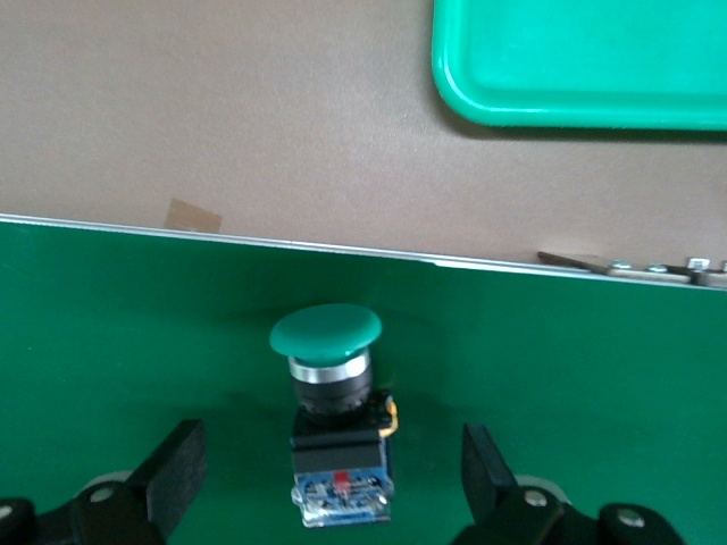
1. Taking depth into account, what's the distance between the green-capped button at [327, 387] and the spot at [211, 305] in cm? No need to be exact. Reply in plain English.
Estimated: 6 centimeters.
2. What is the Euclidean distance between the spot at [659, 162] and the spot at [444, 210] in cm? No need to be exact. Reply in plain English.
roughly 11 centimeters
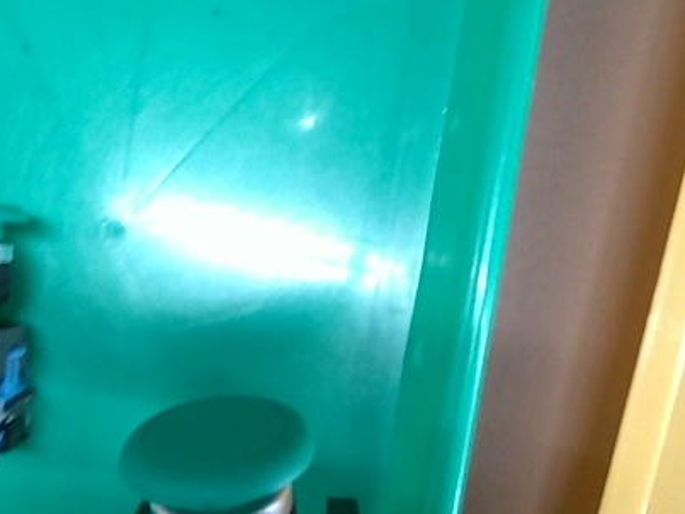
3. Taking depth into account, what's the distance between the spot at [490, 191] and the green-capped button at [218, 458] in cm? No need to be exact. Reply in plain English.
Estimated: 13 centimeters.
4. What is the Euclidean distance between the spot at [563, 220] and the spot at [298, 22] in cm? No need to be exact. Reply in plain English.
roughly 11 centimeters
